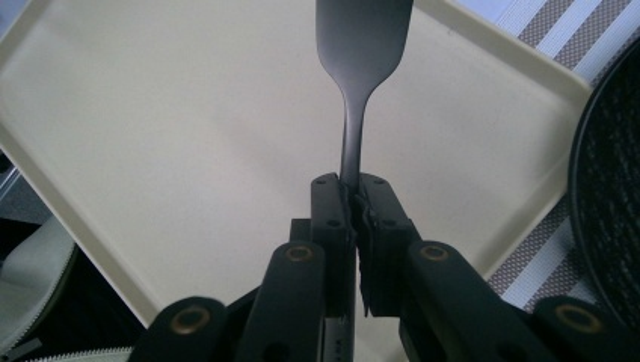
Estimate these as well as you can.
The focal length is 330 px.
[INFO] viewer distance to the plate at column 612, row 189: 152 millimeters
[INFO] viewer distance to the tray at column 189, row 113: 230 millimeters
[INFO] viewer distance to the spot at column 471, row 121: 185 millimeters
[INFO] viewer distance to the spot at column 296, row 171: 207 millimeters
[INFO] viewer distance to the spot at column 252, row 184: 213 millimeters
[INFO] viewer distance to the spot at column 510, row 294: 174 millimeters
